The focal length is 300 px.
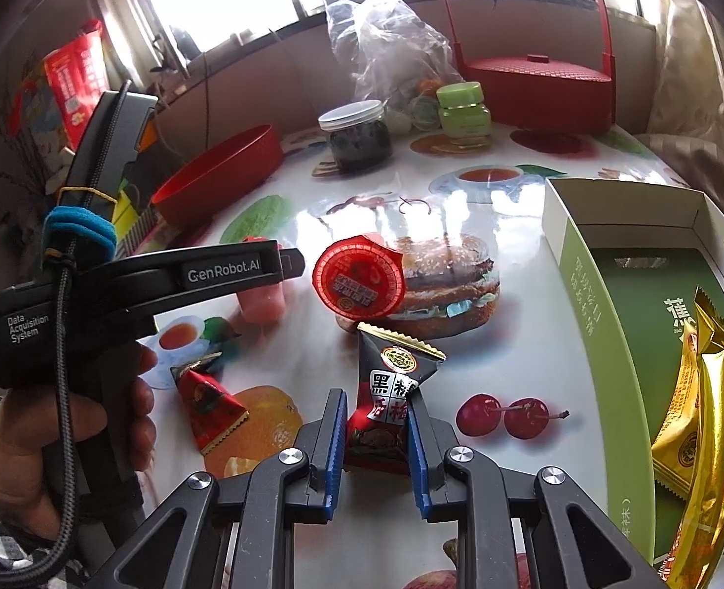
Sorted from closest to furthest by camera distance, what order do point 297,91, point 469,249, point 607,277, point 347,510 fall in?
1. point 347,510
2. point 607,277
3. point 469,249
4. point 297,91

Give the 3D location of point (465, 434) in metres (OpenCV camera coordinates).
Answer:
(0.042, 0.056, 0.109)

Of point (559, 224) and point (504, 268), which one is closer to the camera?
point (559, 224)

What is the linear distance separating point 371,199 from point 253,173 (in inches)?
7.85

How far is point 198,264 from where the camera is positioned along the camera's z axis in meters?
0.093

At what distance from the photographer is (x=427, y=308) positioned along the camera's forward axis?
0.515 feet

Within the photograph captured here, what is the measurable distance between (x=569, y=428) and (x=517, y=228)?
12.9 centimetres

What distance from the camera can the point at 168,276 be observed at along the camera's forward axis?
84 millimetres

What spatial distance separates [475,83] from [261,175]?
0.284 m

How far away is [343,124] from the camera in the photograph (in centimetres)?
27.2

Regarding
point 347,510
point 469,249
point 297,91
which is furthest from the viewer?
point 297,91

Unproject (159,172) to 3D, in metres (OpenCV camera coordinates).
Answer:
(-0.471, -0.292, 0.550)

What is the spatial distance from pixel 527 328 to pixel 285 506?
12.7cm

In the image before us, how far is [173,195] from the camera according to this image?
31.9 cm

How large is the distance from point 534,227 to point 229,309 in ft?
0.725

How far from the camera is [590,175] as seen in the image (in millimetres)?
196

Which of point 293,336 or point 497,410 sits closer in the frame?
point 497,410

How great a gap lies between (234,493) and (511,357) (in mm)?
122

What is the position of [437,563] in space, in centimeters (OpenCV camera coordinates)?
(2.7, 9.9, 7.7)

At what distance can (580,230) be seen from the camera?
0.497ft

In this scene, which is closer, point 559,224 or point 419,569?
point 419,569

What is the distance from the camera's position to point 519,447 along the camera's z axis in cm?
9.7

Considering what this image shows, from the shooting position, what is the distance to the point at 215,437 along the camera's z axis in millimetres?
139
